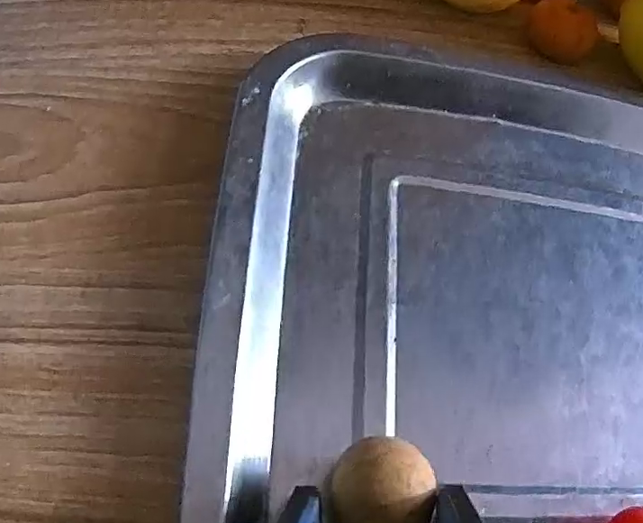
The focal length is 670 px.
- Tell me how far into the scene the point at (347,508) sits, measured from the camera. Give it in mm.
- 137 mm.
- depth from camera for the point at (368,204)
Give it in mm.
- 211 mm.
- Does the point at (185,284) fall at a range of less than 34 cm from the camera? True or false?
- True.
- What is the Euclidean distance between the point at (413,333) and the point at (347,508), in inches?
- 2.6 in.
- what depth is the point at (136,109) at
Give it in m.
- 0.220 m.
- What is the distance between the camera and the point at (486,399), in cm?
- 18.4 cm.
